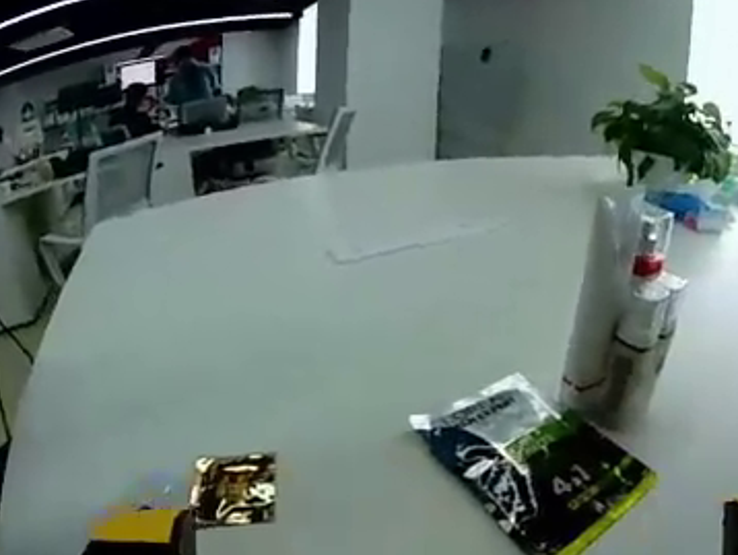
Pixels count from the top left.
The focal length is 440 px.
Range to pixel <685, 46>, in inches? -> 72.1
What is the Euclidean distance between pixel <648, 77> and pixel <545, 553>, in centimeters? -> 120.9
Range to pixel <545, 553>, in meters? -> 0.208
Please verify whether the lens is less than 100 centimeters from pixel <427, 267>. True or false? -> true
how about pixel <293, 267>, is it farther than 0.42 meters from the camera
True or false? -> true
